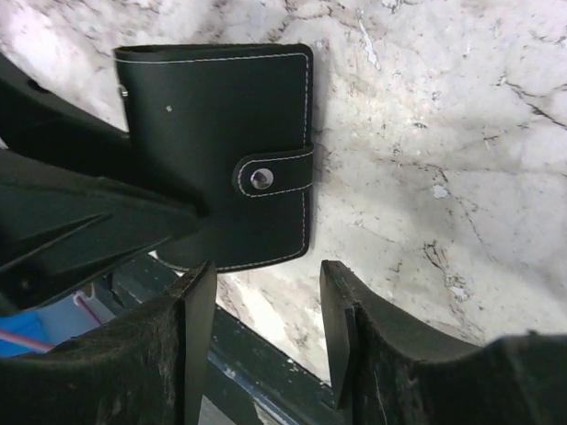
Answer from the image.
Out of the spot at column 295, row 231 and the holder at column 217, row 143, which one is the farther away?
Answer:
The spot at column 295, row 231.
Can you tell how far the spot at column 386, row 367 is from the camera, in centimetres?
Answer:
6.2 cm.
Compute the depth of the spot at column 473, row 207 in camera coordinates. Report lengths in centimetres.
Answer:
15.1 cm.
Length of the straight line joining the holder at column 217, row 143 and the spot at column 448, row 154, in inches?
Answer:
3.6 in.
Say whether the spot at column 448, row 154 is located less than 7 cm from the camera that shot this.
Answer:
No.
